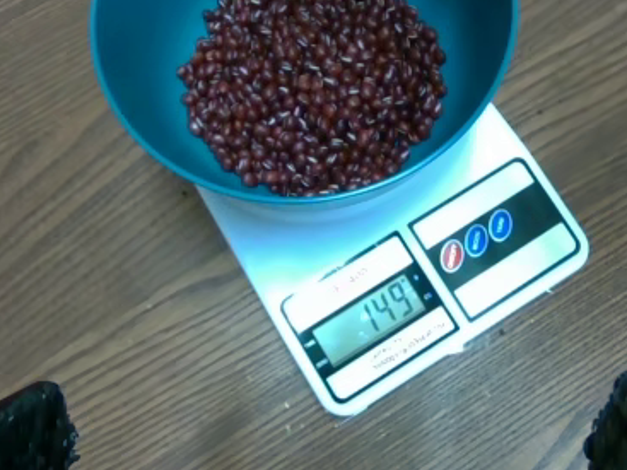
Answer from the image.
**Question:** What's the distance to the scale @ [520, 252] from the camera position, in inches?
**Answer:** Maybe 10.5 inches.

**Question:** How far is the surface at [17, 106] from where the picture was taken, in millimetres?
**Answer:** It's about 331 millimetres away.

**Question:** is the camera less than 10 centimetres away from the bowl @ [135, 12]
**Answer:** nope

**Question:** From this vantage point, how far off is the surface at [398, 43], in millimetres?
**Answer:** It's roughly 263 millimetres from the lens.

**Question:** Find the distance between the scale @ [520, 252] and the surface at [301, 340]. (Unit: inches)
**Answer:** Straight line: 4.5 inches.

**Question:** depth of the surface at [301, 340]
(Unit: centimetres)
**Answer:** Roughly 26.4 centimetres from the viewpoint.

